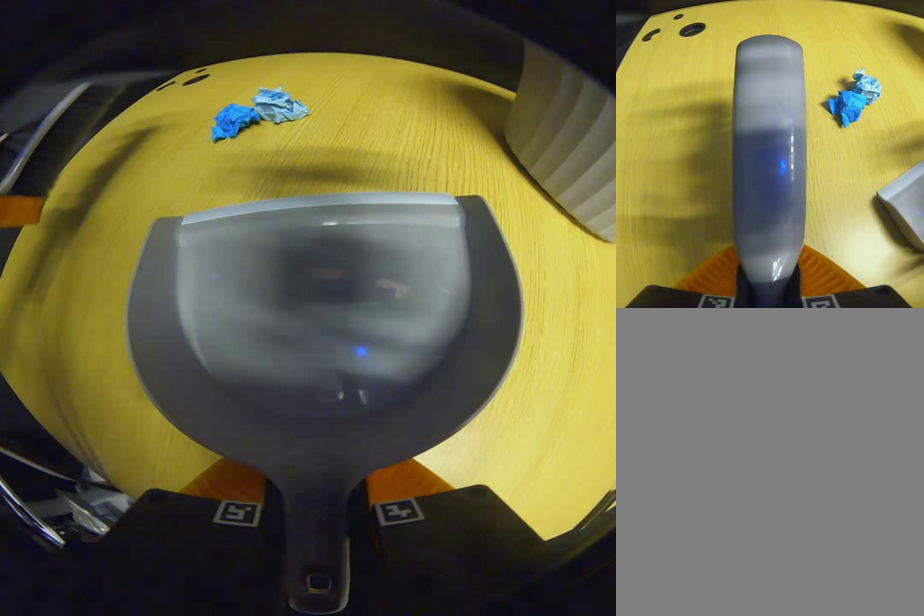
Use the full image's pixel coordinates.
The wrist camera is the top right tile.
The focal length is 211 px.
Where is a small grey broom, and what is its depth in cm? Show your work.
Location: (768, 156)
Edges: (733, 208), (805, 208)
Size in the image = 805 − 733 = 72 px
True size ≈ 3.7 cm
Distance from the camera = focal length × true size / size in the image = 211 × 3.7 / 72 = 10.8 cm
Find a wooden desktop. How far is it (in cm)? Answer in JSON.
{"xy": [663, 169], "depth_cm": 22.9}
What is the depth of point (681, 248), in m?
0.194
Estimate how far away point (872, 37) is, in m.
0.333
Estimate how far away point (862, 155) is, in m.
0.236
